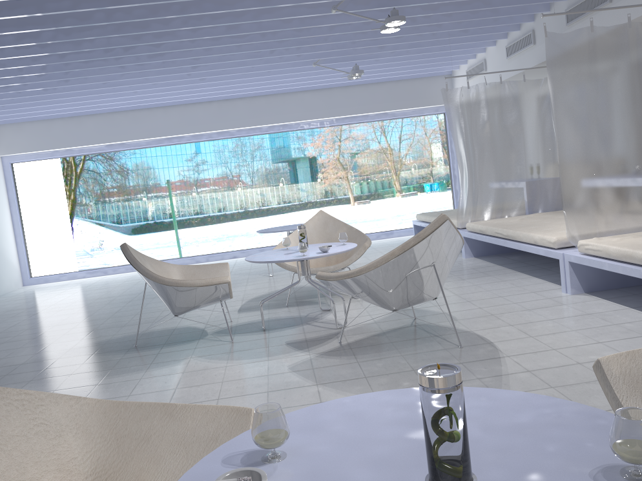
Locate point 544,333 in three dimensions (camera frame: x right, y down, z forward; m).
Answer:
(1.28, 0.53, 3.30)

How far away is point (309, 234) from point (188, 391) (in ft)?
8.45

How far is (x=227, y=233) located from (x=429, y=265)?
7.75m

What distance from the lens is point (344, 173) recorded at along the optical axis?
10737 mm

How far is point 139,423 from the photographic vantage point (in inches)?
58.1

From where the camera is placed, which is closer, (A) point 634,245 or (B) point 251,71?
(A) point 634,245

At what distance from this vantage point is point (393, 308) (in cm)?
335

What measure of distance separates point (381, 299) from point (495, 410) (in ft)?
7.27

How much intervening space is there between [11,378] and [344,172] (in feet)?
25.4

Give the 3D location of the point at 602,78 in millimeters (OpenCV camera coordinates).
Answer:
(1995, -1145, 4062)

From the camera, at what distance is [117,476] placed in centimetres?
140

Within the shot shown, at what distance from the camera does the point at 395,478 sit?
0.90 m

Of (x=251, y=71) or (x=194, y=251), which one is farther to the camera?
(x=194, y=251)

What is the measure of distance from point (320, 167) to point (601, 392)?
862 cm

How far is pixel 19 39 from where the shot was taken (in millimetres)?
4736

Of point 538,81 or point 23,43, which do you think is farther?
point 538,81

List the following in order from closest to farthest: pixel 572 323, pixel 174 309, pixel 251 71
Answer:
pixel 572 323 → pixel 174 309 → pixel 251 71

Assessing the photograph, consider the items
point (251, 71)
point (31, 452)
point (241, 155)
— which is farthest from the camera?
point (241, 155)

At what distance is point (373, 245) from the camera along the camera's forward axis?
8.48 meters

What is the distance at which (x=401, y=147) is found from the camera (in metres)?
10.8

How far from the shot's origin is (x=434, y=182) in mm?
10906

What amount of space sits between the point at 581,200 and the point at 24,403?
3823mm

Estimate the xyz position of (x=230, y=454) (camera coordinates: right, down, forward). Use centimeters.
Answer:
(-17, 39, 104)
